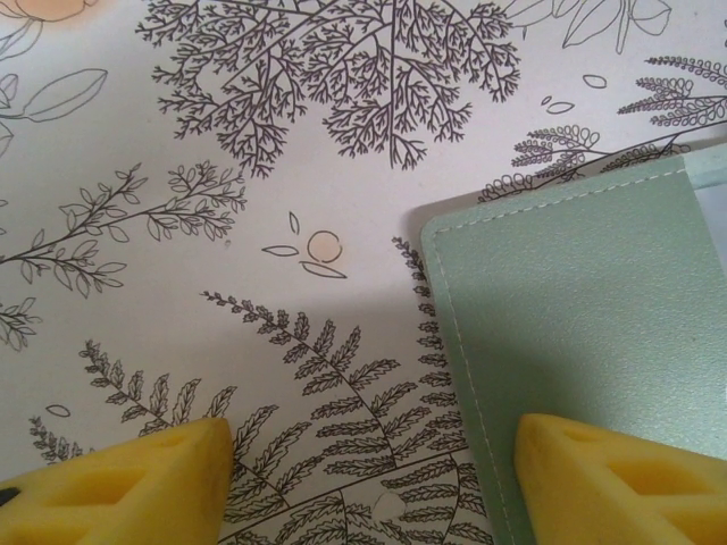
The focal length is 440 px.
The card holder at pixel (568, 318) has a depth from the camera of 9.2 centimetres.
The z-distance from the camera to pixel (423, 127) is 9.9 centimetres.
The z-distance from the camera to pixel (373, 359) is 9.6 centimetres.
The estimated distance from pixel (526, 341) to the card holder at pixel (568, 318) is 1.0 centimetres.
